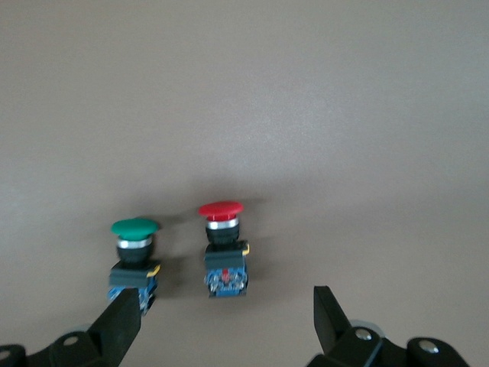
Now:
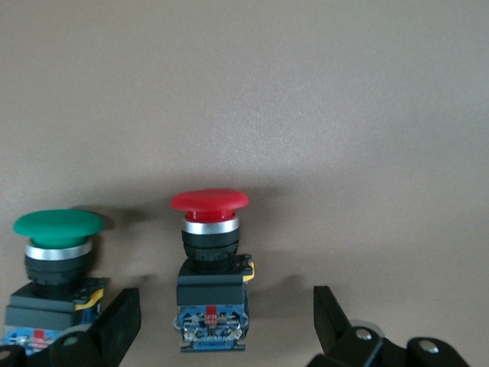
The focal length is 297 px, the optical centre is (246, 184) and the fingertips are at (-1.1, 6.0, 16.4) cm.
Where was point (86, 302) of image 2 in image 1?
[153, 271]
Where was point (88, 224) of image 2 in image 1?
[149, 227]
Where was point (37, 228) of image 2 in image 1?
[123, 230]
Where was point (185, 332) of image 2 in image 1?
[210, 286]
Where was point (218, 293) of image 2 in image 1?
[228, 262]
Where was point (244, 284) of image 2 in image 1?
[243, 256]
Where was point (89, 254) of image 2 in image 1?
[151, 245]
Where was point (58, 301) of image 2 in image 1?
[138, 271]
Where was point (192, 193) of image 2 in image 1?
[210, 205]
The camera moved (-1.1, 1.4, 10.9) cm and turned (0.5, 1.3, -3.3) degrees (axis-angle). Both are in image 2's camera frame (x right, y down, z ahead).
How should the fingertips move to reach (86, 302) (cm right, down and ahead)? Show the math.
Match in image 1: (153, 271)
Lens distortion: small
Corrected for the turn = (153, 271) rotated by (-0.5, -1.3, 3.3) degrees = (140, 269)
Parallax in x = 140 - 86 = 54 px
Pixels from centre = 140 - 246 = -106 px
Depth = (focal length * move right - pixels from centre * move ahead) / parallax = (297 * (-1.1) - (-106) * 10.9) / 54 = (-326.7 - (-1155.4)) / 54 = 828.7 / 54 = 15.3 cm
Right of the camera = (x - centre x) * depth / focal length = (86 - 246) * 15.3 / 297 = -8.2 cm
Down from the camera = (y - centre y) * depth / focal length = (302 - 184) * 15.3 / 297 = 6.1 cm
From the fingertips = (right, down, depth) - fingertips = (-8.2, 6.1, 15.3) - (-1.1, 6.0, 16.4) = (-7.1, 0.1, -1.1) cm
Between the fingers? no
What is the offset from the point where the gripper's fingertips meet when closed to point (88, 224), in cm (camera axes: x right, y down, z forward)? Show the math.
Match in image 1: (149, 227)
Lens distortion: small
Corrected for the turn = (149, 227) rotated by (-0.5, -1.3, 3.3) degrees = (139, 224)
Parallax in x = 139 - 88 = 51 px
Pixels from centre = 139 - 246 = -107 px
Depth = (focal length * move right - pixels from centre * move ahead) / parallax = (297 * (-1.1) - (-107) * 10.9) / 51 = (-326.7 - (-1166.3)) / 51 = 839.6 / 51 = 16.5 cm
Right of the camera = (x - centre x) * depth / focal length = (88 - 246) * 16.5 / 297 = -8.8 cm
Down from the camera = (y - centre y) * depth / focal length = (224 - 184) * 16.5 / 297 = 2.2 cm
From the fingertips = (right, down, depth) - fingertips = (-8.8, 2.2, 16.5) - (-1.1, 6.0, 16.4) = (-7.7, -3.8, 0.1) cm
Between the fingers? no
